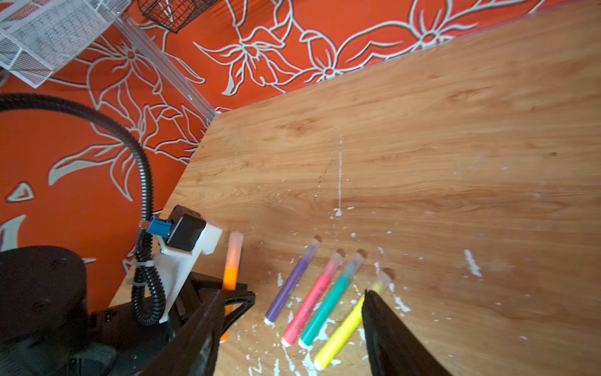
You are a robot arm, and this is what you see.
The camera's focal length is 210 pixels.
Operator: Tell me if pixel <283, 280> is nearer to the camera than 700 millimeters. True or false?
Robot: True.
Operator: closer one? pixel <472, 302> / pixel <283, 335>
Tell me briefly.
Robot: I'd say pixel <472, 302>.
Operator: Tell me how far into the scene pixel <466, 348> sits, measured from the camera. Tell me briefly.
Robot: Looks like 208 millimeters.
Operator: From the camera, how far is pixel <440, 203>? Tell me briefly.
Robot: It's roughly 285 millimeters from the lens.
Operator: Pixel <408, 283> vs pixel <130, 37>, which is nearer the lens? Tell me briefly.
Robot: The closer one is pixel <408, 283>.
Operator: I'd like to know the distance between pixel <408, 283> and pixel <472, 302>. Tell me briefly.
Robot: Estimated: 59 millimeters.
